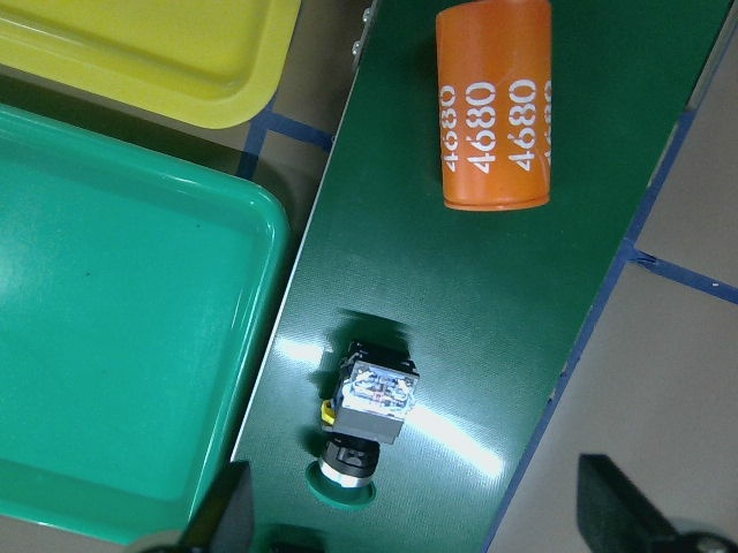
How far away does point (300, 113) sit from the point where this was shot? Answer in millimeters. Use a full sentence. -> Point (300, 113) is at a depth of 312 millimeters.
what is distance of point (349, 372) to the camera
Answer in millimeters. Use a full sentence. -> In camera coordinates, point (349, 372) has a depth of 253 millimeters.
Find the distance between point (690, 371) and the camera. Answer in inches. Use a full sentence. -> Point (690, 371) lies at roughly 14.3 inches from the camera.
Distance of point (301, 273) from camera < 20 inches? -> yes
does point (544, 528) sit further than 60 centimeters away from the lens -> no
